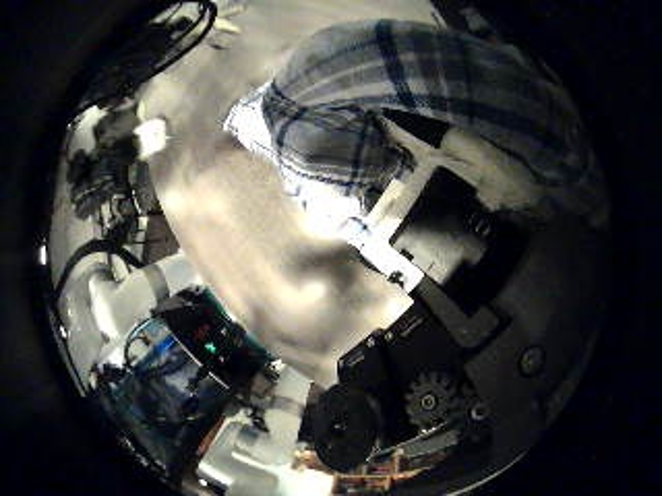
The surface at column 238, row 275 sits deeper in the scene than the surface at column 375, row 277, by 1.6 inches.
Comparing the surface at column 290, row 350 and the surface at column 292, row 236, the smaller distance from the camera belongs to the surface at column 292, row 236.
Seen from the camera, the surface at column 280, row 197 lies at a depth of 7.4 inches.
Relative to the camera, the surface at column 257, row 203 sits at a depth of 7.7 inches.
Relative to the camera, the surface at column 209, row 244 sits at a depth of 9.1 inches.
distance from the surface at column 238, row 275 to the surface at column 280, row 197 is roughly 5.9 inches
